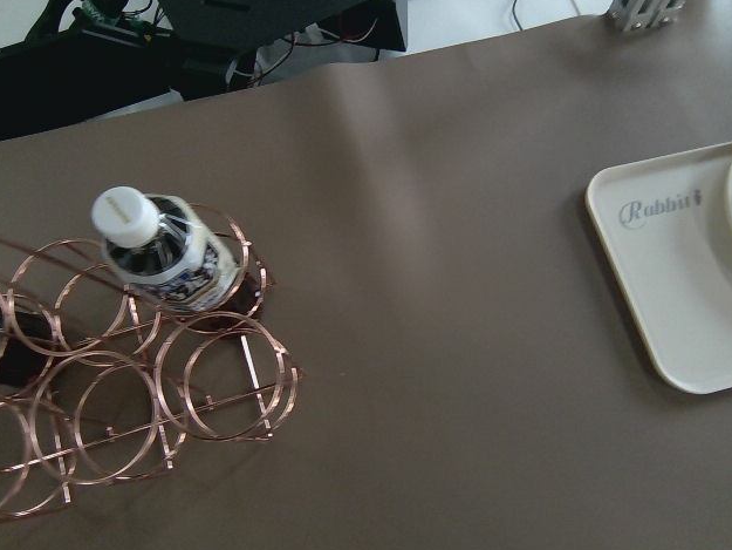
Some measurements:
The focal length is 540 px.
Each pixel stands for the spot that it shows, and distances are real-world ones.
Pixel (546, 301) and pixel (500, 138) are 181 millimetres apart.
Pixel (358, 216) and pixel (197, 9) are 306 millimetres apart.
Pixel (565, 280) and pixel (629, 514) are 205 millimetres apart.
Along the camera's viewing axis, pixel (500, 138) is 571 millimetres out.
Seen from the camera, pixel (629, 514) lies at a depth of 446 millimetres.
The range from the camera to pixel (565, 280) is 515 millimetres.
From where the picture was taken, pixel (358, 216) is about 536 millimetres away.
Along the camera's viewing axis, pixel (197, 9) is 606 millimetres out.
